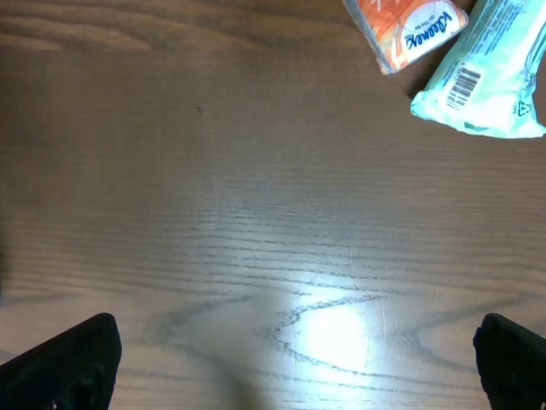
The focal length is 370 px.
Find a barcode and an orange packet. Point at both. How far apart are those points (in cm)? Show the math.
Barcode: pixel (466, 78), depth ≈ 21.6 cm
Orange packet: pixel (406, 26), depth ≈ 20.8 cm
Difference across the image ≈ 4.6 cm
Depth difference = 21.6 - 20.8 = 0.8 cm
Distance = √(difference across the image² + depth difference²) = √(4.6² + 0.8²) = 4.7 cm
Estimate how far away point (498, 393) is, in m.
0.082
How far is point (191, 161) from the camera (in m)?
0.265
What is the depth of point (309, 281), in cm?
28.6
